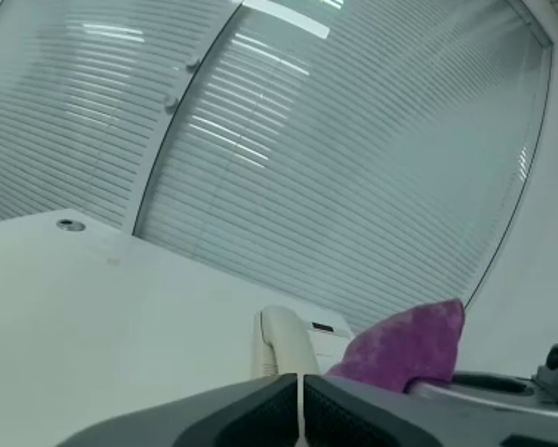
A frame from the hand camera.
Query: Quick one: depth of the cloth at pixel (x=406, y=344)? Report lengths in cm.
Result: It's 12.0 cm away.
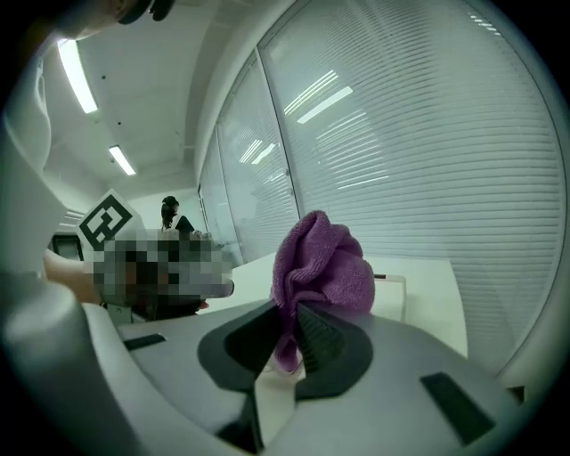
Query: Quick one: depth of the cloth at pixel (x=320, y=263)? Report lengths in cm.
Result: It's 9.1 cm away.
